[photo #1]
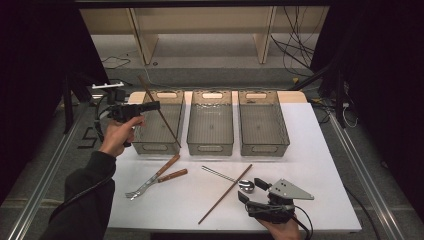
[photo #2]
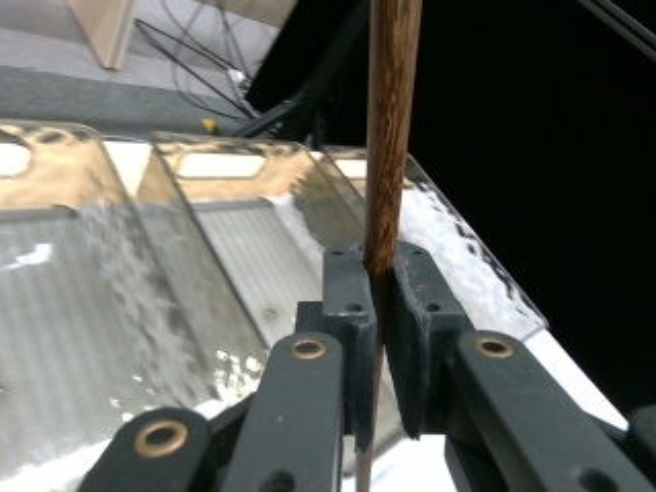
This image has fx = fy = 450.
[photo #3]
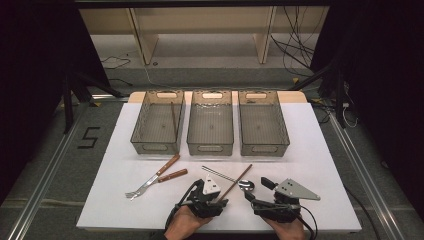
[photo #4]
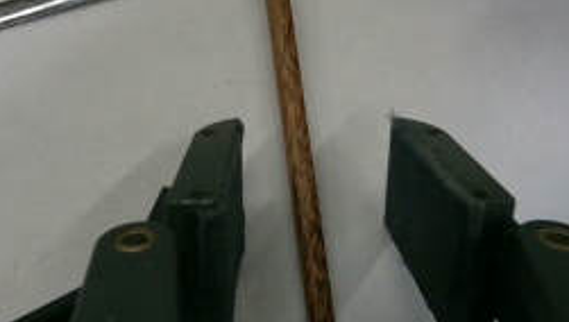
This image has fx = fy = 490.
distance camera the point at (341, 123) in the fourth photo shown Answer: 12.3 centimetres
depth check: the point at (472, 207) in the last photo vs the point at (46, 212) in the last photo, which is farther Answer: the point at (46, 212) in the last photo
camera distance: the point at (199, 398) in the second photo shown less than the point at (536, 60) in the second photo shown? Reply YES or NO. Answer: YES
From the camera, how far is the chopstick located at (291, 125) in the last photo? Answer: 12.0 centimetres
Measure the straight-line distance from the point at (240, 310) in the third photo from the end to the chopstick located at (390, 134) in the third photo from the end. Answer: 20.4 centimetres
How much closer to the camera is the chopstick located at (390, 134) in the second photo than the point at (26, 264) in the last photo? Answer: 2.4 centimetres
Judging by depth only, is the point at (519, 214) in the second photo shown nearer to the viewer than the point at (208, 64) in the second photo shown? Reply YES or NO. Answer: YES
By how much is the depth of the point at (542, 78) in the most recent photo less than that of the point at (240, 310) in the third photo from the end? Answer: 12.9 centimetres
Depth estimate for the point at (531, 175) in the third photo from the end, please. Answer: 119.6 centimetres
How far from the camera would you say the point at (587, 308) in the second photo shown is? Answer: 115.7 centimetres
